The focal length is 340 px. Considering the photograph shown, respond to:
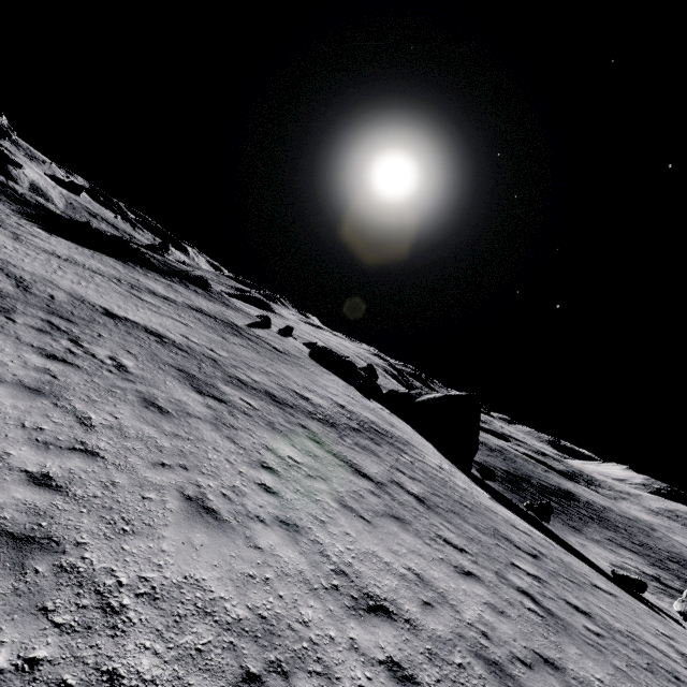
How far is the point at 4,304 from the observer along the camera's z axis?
10.5 metres

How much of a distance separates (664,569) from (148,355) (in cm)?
6759

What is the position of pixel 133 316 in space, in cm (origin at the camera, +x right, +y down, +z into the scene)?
(-1051, -137, 1720)

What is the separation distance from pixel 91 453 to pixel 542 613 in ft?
35.7

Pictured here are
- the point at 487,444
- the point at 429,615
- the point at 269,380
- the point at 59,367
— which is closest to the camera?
the point at 429,615

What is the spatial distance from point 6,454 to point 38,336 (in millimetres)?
5872

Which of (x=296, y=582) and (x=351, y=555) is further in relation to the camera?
(x=351, y=555)

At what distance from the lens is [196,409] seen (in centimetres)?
1016

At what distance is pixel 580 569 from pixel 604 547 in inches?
1751

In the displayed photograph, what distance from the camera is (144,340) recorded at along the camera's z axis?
14109 millimetres

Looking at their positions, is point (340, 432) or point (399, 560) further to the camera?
point (340, 432)

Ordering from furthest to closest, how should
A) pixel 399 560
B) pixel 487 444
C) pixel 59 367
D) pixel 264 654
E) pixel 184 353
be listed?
pixel 487 444
pixel 184 353
pixel 59 367
pixel 399 560
pixel 264 654

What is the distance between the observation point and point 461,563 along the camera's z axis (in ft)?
29.8

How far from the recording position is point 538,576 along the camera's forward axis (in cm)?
1070

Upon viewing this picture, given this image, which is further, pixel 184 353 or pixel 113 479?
pixel 184 353

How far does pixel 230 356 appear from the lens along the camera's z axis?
19.2m

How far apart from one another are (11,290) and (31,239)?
15794 mm

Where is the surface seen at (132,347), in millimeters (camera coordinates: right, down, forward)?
(-7748, 138, 12617)

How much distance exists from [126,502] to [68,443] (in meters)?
1.71

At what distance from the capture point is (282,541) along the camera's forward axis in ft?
20.9

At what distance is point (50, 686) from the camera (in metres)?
2.99

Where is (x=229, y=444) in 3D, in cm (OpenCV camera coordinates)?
(-300, 266, 902)

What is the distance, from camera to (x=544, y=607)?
354 inches
